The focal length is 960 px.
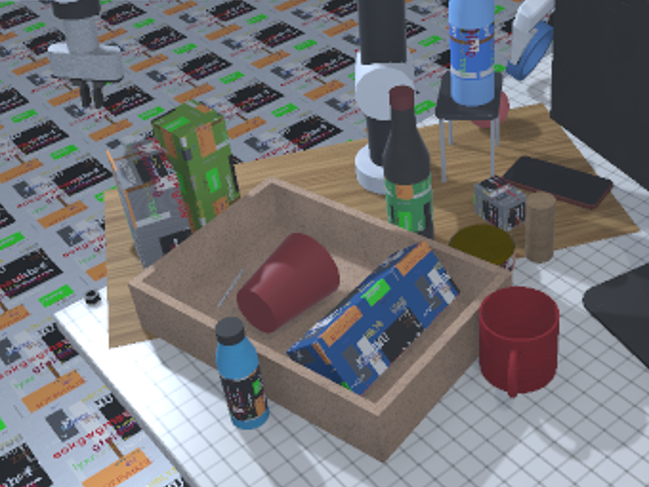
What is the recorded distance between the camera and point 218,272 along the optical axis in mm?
1277

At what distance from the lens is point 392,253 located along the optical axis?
121.3 centimetres

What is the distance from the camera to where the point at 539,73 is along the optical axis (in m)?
1.597

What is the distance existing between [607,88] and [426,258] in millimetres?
285

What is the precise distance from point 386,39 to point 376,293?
0.366m

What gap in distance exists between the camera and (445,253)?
45.07 inches

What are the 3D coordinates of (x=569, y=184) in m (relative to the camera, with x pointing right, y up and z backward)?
(0.344, 0.083, -1.333)

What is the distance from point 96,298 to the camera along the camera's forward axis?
1260mm

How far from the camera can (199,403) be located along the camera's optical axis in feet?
3.619

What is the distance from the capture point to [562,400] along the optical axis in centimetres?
104.4

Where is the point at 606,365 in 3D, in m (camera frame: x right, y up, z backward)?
(0.318, -0.138, -1.075)

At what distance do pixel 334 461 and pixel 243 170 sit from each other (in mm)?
580

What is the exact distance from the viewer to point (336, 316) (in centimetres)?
105.9

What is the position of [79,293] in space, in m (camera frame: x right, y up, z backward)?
(-0.630, -0.128, -2.492)

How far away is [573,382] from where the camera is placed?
106.1cm
